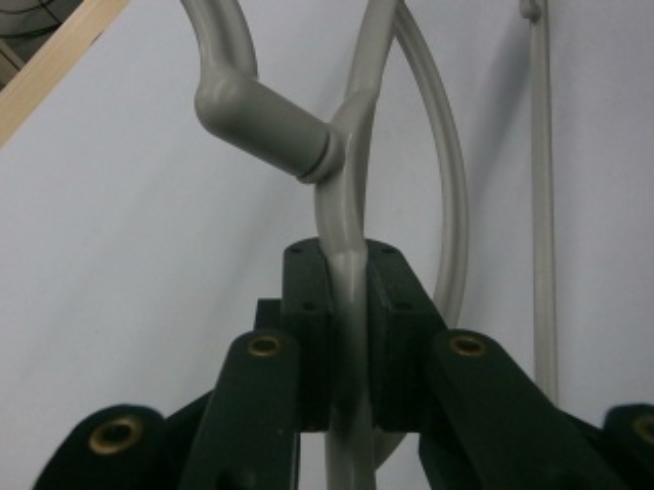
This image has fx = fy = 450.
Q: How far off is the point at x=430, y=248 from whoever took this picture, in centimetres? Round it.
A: 22 cm.
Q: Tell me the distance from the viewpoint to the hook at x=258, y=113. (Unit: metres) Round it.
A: It's 0.07 m away.
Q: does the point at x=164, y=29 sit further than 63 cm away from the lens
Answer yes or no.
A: No.
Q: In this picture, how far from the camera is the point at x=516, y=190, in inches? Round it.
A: Looks like 9 in.
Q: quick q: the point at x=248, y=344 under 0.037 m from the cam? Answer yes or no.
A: No.
